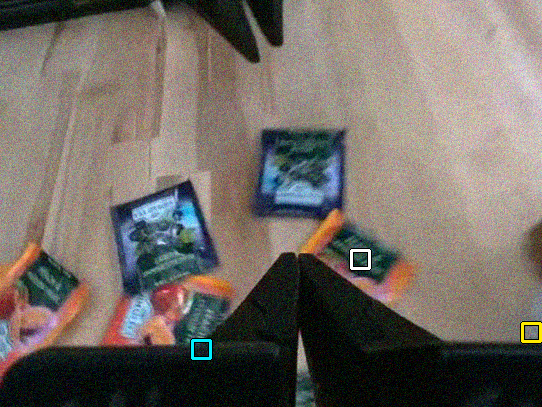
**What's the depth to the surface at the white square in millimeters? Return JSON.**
{"result_mm": 237}

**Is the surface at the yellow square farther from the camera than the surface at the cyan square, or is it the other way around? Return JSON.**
{"result": "surface at the yellow square"}

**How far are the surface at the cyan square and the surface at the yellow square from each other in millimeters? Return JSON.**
{"result_mm": 238}

